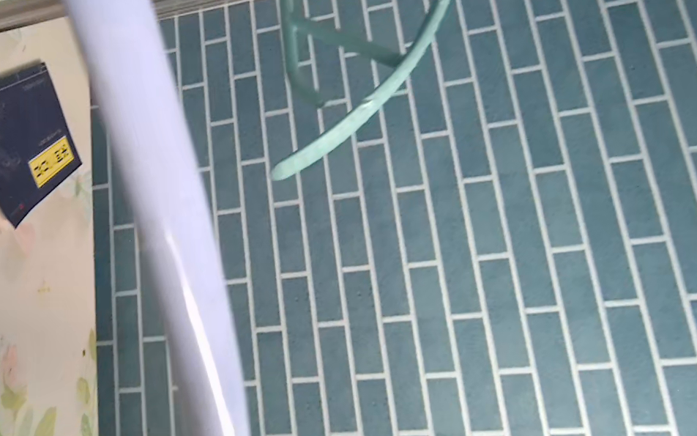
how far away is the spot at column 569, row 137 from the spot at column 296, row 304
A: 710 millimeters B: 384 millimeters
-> B
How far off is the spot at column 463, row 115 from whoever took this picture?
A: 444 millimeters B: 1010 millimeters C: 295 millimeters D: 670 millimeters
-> D
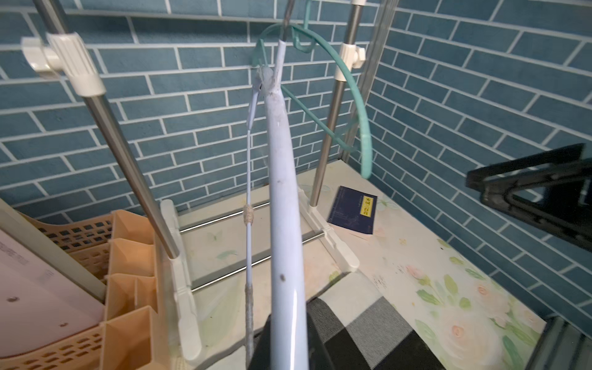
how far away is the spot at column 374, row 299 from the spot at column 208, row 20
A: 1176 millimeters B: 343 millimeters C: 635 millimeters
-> C
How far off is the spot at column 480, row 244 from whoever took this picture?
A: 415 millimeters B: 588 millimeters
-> B
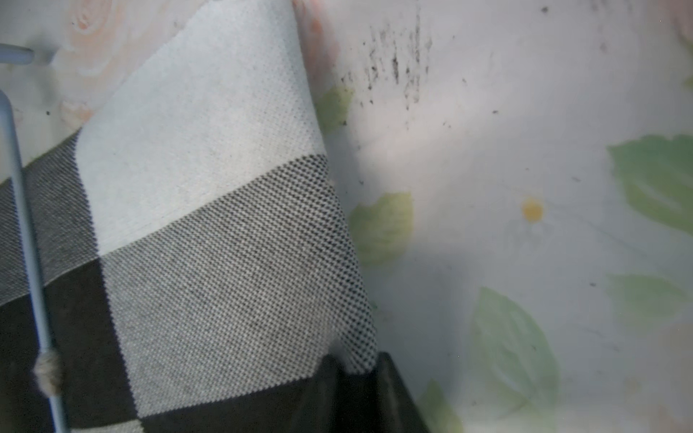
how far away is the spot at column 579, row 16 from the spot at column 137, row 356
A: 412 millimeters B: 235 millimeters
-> B
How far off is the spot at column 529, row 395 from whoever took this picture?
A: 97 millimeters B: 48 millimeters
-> A
